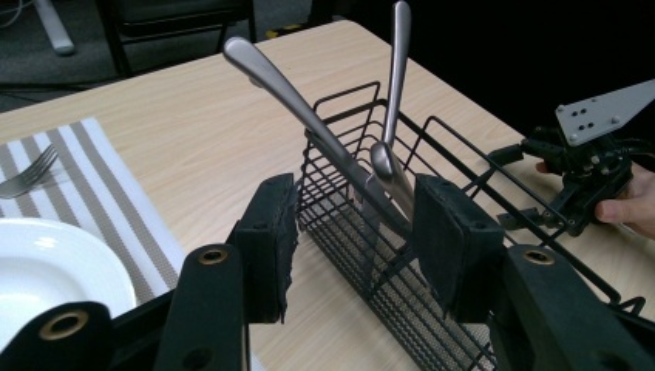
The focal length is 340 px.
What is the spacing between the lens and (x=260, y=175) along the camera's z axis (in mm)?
364

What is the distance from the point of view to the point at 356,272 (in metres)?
0.304

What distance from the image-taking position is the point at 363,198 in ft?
0.820

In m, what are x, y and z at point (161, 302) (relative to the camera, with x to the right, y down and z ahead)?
(-0.033, 0.023, 0.066)

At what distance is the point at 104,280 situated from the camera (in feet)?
0.798

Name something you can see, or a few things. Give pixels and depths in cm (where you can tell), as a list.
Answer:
- basket (340, 96)
- silver handles (294, 96): 21.4 cm

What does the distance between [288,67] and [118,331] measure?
0.479 meters

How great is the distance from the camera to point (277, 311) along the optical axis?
80 mm

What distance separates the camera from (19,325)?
24.0cm

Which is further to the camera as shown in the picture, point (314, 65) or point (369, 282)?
point (314, 65)

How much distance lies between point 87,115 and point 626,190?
58.4cm

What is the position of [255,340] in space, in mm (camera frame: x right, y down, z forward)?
(-55, 123, 263)

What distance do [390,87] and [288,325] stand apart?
20.6cm

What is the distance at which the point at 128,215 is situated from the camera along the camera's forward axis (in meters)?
0.310

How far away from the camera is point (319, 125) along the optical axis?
22.7 cm

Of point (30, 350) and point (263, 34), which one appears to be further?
point (263, 34)

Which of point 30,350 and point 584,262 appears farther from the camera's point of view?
point 584,262

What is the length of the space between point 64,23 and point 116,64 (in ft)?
1.624
